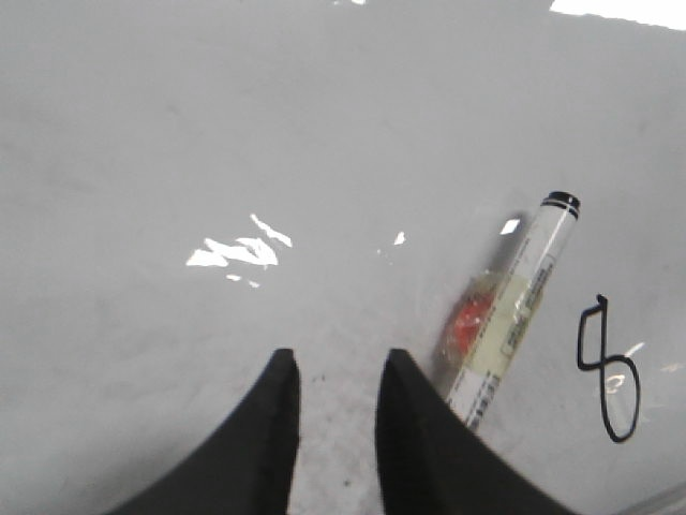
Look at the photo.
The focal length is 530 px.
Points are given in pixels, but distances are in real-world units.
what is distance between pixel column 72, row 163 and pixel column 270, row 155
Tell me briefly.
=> Just about 5.9 cm.
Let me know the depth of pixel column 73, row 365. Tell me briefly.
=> Close to 15.4 cm.
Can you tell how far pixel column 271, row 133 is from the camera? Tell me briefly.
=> Somewhere near 17.6 cm.
